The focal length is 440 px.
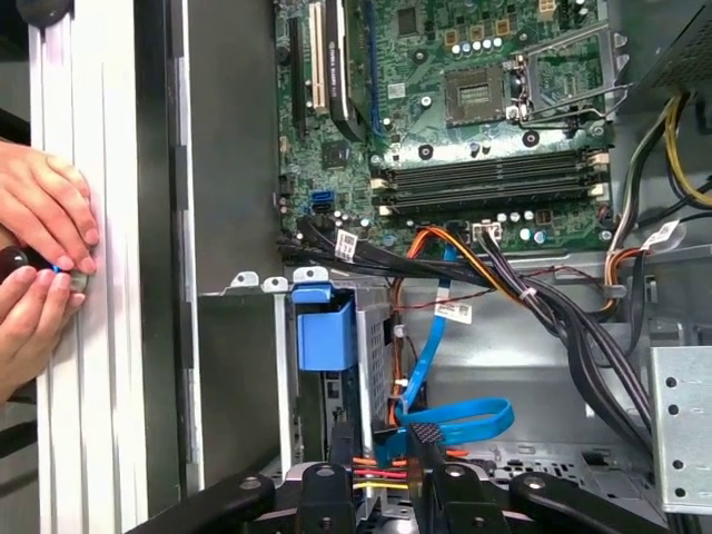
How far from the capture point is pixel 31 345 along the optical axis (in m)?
0.41

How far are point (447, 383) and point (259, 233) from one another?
7.23 inches

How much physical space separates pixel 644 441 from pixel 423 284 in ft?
0.53

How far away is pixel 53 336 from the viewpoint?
42.2 cm

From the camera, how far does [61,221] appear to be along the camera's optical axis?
415 millimetres

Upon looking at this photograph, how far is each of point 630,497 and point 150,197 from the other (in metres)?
0.31

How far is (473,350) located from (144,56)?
286mm

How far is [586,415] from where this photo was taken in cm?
31.4

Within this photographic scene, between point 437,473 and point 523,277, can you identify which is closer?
point 437,473

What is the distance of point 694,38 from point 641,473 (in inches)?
10.03

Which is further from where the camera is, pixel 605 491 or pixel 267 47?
pixel 267 47

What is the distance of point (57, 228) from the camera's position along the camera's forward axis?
1.347 ft

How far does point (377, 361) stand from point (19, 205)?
378 mm

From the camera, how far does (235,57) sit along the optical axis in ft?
0.97

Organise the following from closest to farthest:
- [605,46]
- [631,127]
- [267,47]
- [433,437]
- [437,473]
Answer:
[437,473]
[433,437]
[605,46]
[631,127]
[267,47]

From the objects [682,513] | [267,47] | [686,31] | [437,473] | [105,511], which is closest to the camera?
[437,473]

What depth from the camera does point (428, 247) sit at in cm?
32.5

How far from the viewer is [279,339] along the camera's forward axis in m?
0.21

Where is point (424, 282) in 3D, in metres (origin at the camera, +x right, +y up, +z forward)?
(0.050, -0.006, 0.316)

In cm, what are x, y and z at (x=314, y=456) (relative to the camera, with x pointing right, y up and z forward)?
(-1.9, -8.6, 20.7)

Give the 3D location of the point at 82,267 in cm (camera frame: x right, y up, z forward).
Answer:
(-26.5, 0.6, 42.8)

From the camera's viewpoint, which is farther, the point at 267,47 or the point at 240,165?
the point at 267,47

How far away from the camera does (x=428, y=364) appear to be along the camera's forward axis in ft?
0.93
